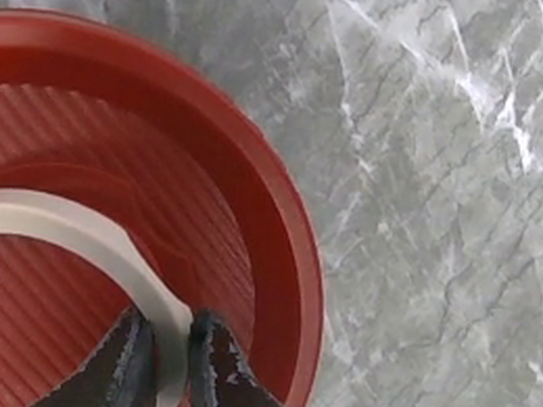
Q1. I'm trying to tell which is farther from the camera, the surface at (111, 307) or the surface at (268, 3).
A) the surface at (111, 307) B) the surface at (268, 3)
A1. B

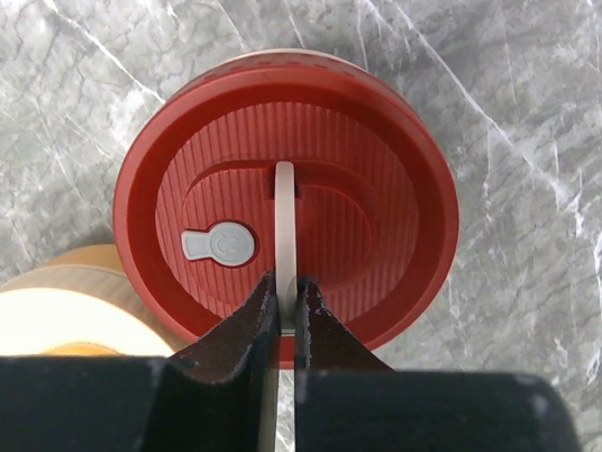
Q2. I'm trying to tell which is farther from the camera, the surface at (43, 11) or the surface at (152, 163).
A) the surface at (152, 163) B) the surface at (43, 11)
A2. B

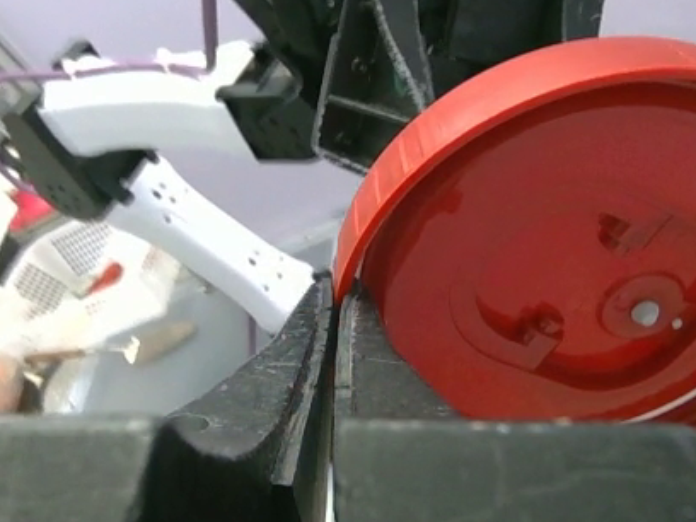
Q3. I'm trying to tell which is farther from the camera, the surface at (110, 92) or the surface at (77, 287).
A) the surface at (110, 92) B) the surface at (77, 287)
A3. B

